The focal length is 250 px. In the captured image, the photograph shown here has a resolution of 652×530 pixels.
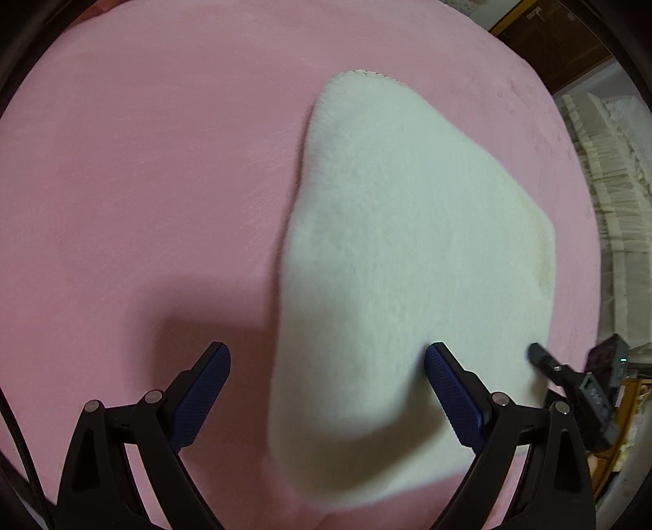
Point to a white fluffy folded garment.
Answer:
[408,245]

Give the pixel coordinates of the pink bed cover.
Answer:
(143, 163)

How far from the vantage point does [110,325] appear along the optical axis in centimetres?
12.8

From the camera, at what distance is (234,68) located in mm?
172

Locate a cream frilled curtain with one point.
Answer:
[611,184]
